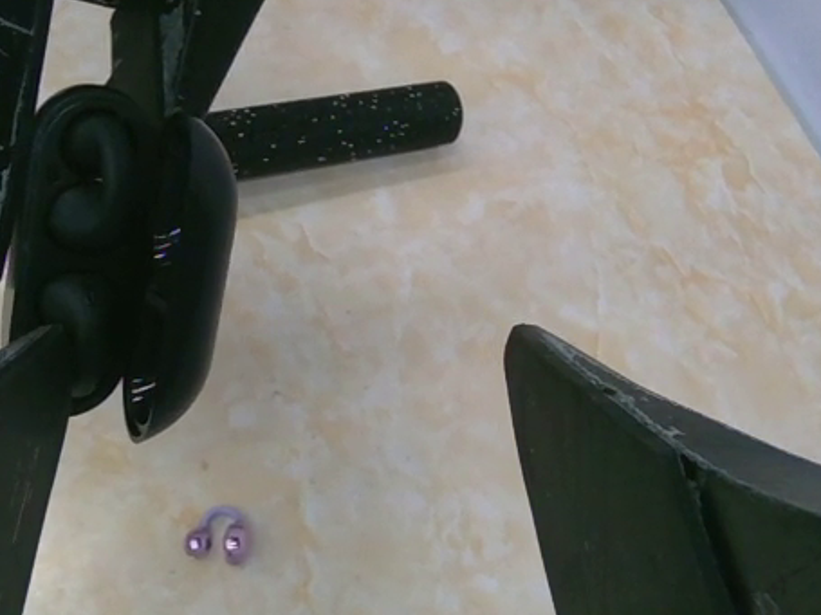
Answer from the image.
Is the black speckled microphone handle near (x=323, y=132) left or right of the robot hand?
I'd say right.
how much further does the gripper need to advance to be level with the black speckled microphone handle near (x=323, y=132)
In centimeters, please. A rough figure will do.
The black speckled microphone handle near (x=323, y=132) is 25 cm ahead.
